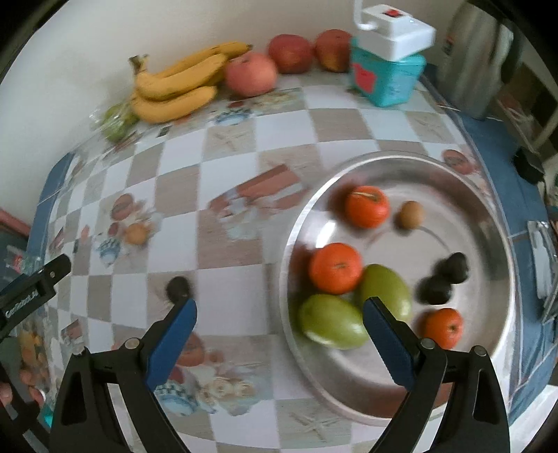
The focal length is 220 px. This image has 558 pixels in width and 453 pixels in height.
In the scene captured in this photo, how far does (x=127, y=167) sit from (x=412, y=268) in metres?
0.381

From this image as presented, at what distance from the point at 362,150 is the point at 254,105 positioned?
154 millimetres

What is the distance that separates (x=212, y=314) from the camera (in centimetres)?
17.5

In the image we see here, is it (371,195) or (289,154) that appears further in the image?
(289,154)

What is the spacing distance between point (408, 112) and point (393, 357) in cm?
29.0

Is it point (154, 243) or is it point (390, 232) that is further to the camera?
point (154, 243)

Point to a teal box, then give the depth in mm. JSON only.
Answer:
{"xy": [387, 77], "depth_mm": 167}

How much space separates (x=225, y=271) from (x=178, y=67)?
1.036ft

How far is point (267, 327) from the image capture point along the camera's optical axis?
0.165 meters

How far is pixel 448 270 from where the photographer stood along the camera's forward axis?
0.138 meters

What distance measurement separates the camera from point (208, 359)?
6.39 inches

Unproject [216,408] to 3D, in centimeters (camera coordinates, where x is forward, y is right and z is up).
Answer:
(14.6, -5.7, -15.6)

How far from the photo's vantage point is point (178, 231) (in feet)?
0.670

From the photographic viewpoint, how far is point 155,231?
210 mm

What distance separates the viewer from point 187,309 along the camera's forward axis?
9.6 cm

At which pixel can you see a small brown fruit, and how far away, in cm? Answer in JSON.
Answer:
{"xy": [411, 214], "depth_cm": 15.5}

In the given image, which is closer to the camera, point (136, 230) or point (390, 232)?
point (390, 232)

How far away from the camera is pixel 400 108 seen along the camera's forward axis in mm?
213

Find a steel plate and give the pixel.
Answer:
(474, 209)

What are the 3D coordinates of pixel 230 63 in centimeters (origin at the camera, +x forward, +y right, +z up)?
(21.4, -6.5, 24.2)
